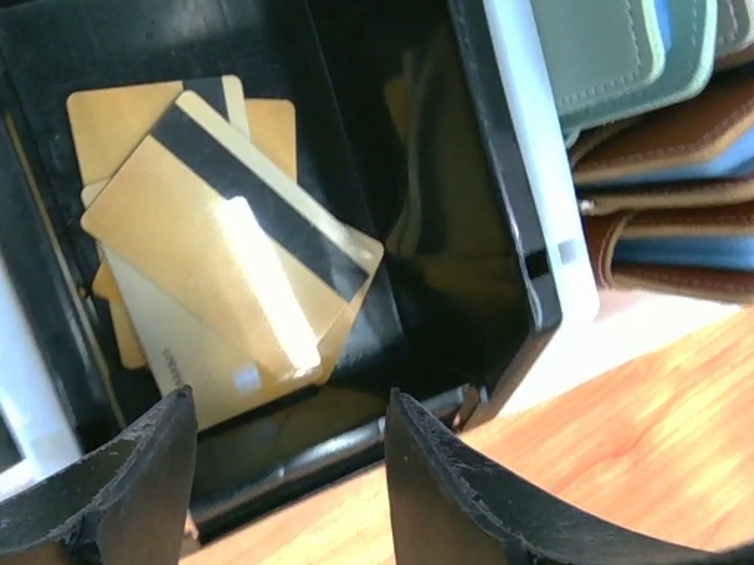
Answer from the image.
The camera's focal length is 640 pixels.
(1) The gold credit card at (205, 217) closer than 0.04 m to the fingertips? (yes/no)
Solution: No.
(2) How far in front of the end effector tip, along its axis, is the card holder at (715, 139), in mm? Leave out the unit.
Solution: 43
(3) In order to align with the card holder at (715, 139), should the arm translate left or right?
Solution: right
